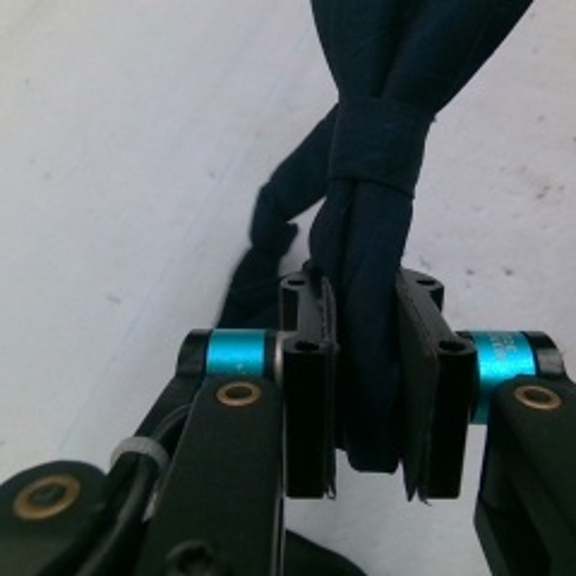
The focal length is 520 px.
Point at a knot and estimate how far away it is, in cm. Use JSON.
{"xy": [382, 126], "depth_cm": 8.2}
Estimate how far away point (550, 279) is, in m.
0.191
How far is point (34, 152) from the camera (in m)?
0.228
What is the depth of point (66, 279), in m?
0.199
